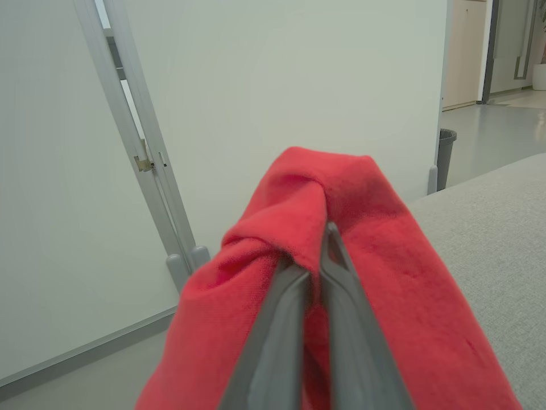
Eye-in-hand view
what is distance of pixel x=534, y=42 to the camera 129.7 inches.
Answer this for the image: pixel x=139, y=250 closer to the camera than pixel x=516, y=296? No.
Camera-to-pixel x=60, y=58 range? 21.7 inches.
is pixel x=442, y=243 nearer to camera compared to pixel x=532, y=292 No.
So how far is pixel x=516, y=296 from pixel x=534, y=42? 198.2 inches.
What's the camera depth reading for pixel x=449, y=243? 15.6 inches.
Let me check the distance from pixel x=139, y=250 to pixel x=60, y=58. 17.1 inches.
